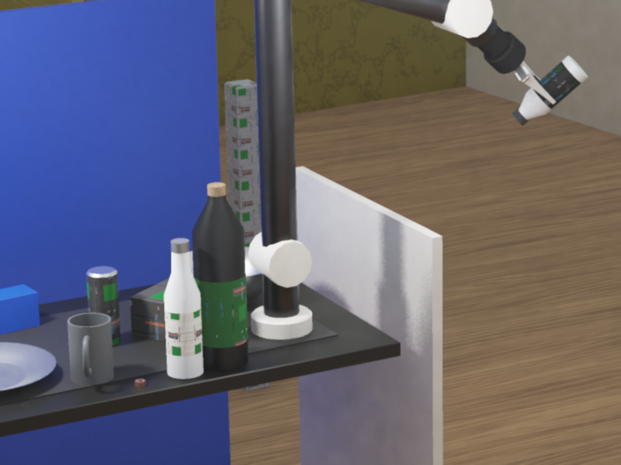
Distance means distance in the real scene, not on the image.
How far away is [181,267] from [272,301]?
263mm

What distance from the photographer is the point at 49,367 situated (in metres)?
3.479

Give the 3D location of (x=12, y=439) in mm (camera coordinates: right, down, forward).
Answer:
(-596, 416, 4181)

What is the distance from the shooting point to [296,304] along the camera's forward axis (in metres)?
3.651

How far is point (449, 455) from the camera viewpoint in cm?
481.9

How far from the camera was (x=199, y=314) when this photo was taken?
3455mm

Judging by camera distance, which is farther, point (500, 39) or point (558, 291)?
point (558, 291)

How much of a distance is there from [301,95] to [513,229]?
1.705m

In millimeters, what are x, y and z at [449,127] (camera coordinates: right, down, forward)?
(513, -389, 7736)

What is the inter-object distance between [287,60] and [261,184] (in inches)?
8.84

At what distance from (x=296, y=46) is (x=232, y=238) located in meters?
4.525

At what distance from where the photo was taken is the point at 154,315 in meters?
3.638

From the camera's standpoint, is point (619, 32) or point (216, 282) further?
point (619, 32)

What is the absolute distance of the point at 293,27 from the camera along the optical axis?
7.884 m

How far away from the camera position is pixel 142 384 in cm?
344.4

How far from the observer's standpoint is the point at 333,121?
786.2 centimetres

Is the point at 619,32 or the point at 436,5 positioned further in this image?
the point at 619,32
